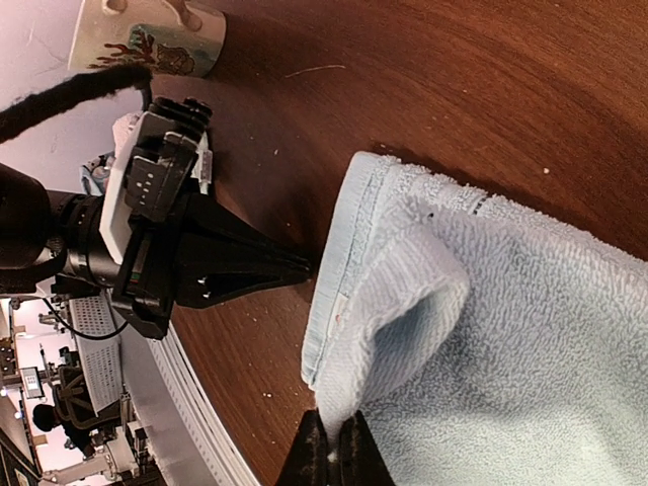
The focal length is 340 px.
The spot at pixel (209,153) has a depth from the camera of 28.8 centimeters.
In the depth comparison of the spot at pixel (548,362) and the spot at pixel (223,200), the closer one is the spot at pixel (548,362).
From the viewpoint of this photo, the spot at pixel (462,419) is 13.6 centimeters away.
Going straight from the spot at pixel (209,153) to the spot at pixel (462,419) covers 27.8 centimeters.
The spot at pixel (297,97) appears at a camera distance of 21.5 centimeters.
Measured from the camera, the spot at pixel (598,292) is 9.8 centimeters away.
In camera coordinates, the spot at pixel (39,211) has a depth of 13.6 centimeters.
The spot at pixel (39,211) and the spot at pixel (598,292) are 25.6 centimeters apart.
